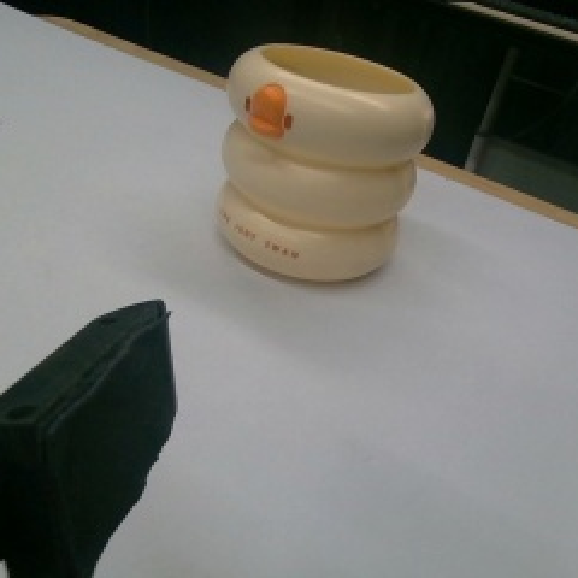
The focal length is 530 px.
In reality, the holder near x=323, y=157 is 9.9 cm wide.
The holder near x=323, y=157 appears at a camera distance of 23.3 cm.
